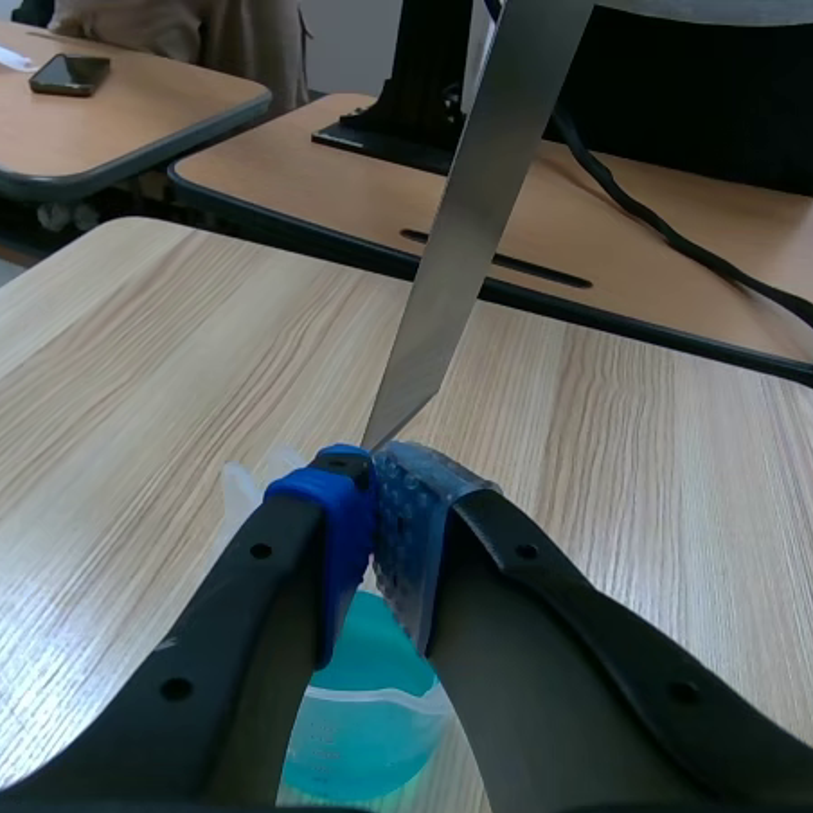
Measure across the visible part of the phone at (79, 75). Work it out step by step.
Actual span ≈ 8.6 cm
Opposite edges: (37, 73), (105, 77)
Span in the image = √((105 - 37)² + (77 - 73)²) = 68 px
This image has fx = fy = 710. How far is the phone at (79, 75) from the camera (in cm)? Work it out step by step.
Depth = focal length × actual span / span in the image = 710 × 8.6 / 68 = 89.8 cm
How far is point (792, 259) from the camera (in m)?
0.702
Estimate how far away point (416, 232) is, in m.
0.663
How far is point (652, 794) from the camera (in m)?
0.062
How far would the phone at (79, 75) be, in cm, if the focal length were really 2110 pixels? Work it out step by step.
Depth = focal length × actual span / span in the image = 2110 × 8.6 / 68 = 266.9 cm
